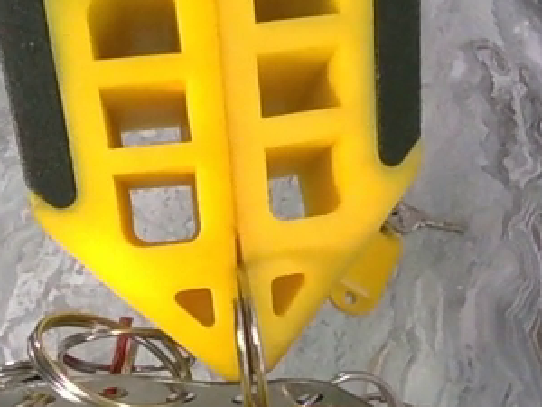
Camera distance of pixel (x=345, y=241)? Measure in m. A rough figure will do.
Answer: 0.09 m
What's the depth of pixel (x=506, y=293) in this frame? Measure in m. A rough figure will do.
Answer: 0.32 m
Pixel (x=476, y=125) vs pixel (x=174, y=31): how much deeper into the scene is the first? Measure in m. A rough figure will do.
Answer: 0.28 m
